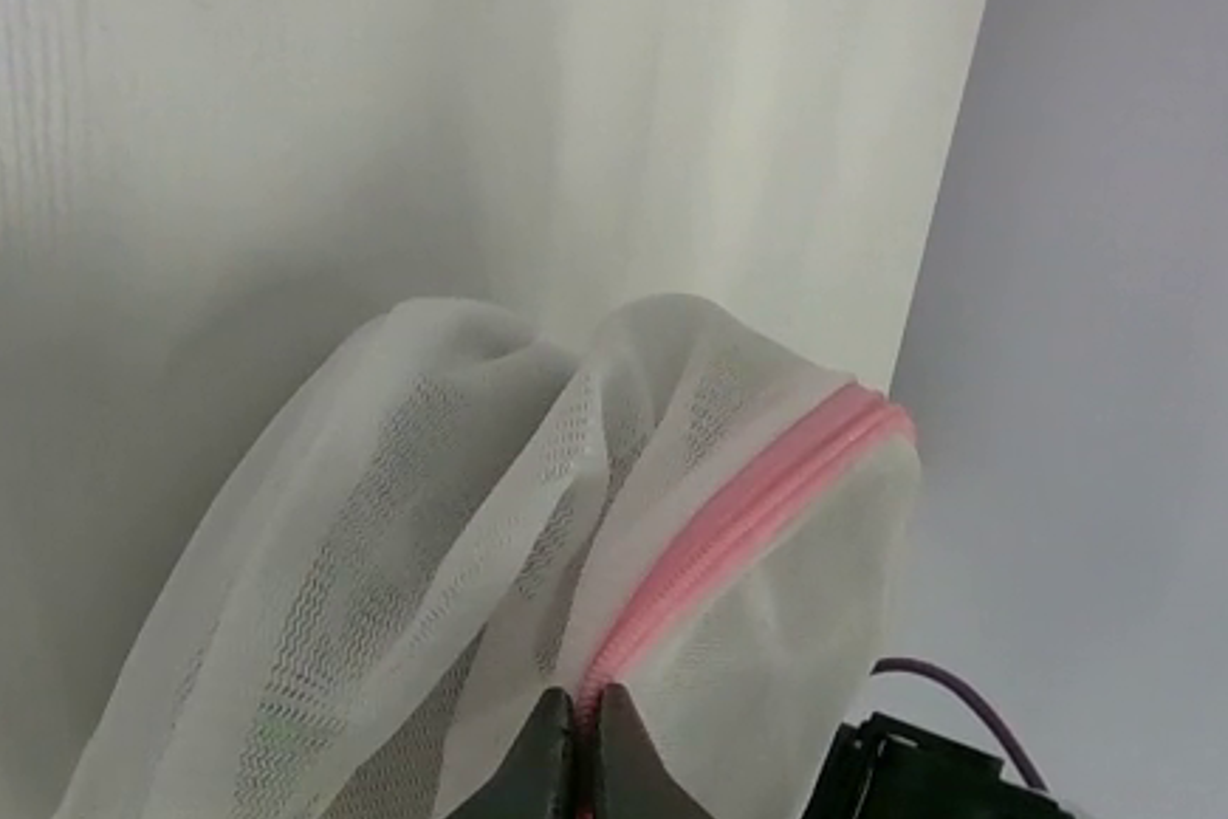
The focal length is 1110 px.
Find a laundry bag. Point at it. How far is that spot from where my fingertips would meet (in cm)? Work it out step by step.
Where the fingertips would meet: at (576, 708), depth ≈ 14.9 cm
Laundry bag: at (489, 515), depth ≈ 16.5 cm
Ahead = object depth - fingertip depth = 16.5 - 14.9 = 1.6 cm
Right of the fingertips ≈ -1.3 cm
Down from the fingertips ≈ -2.7 cm
Distance = √(ahead² + right² + down²) = √(1.6² + (-1.3)² + (-2.7)²) = 3.4 cm
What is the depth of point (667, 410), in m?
0.169
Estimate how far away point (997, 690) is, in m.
0.764
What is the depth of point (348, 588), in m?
0.170
